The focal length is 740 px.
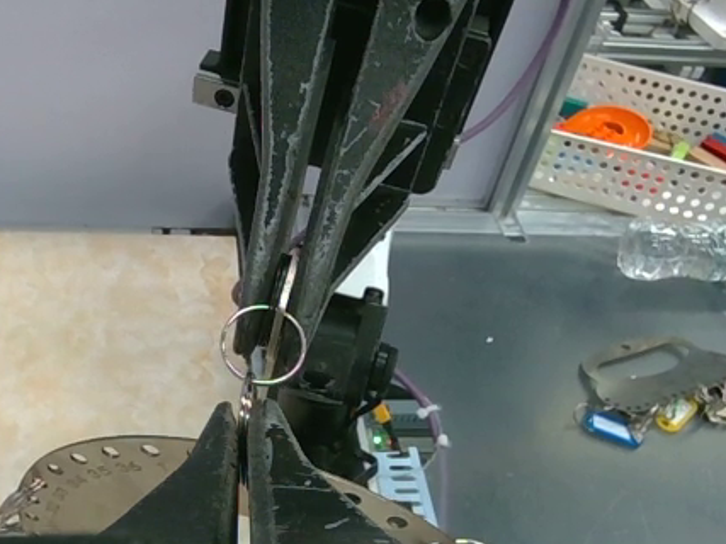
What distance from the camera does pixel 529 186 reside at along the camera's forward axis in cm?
90.8

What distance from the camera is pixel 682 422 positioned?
2.183ft

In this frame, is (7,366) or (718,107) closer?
(7,366)

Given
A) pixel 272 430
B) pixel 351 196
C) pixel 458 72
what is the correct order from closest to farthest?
pixel 272 430
pixel 351 196
pixel 458 72

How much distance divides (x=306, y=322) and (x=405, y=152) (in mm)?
58

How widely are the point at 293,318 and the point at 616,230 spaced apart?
78.0 cm

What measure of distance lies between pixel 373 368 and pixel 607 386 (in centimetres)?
28.4

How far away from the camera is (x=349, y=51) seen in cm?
16.5

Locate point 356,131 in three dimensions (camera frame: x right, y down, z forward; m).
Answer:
(-0.002, -0.029, 0.158)

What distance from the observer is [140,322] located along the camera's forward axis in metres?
0.643

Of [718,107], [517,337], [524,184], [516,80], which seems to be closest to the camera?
[517,337]

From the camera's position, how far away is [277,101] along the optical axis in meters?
0.158

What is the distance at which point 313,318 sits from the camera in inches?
6.21

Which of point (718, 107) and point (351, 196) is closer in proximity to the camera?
point (351, 196)

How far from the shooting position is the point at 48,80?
0.675 meters

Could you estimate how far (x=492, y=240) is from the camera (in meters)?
0.824

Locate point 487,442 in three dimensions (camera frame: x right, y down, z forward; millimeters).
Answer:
(99, 140, 614)

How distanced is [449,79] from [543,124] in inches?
24.68

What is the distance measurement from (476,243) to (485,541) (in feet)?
1.152

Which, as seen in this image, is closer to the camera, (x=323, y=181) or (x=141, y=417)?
(x=323, y=181)

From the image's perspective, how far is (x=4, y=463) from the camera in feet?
1.669

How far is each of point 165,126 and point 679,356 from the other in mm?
540

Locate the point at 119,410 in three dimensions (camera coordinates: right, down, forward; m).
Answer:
(-0.196, 0.112, 0.566)
